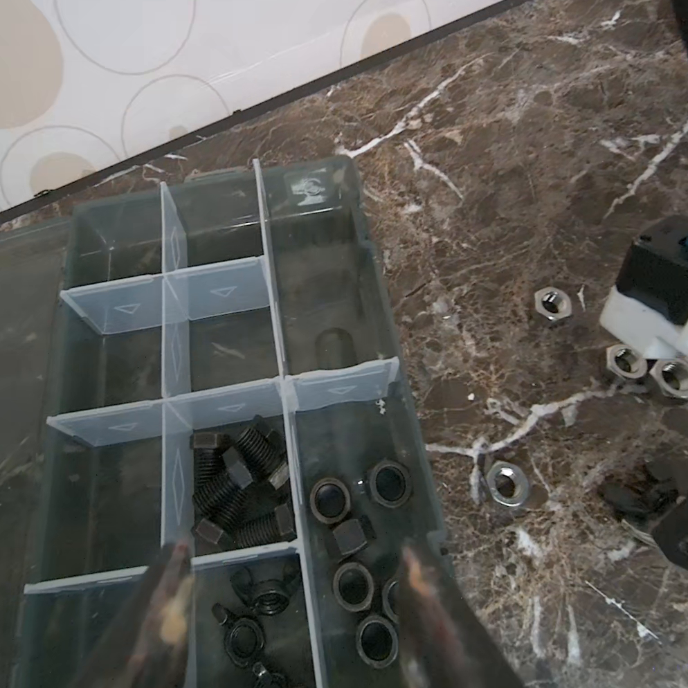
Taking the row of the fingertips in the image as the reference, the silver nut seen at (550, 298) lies above it.
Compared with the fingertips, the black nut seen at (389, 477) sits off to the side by 5.2 cm right.
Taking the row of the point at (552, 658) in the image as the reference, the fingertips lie above it.
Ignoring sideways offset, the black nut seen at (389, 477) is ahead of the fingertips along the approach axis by 12.5 cm.
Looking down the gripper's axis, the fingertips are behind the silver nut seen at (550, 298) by 21.0 cm.
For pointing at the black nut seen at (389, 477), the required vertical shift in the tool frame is down.
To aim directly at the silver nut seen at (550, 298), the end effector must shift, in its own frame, down.
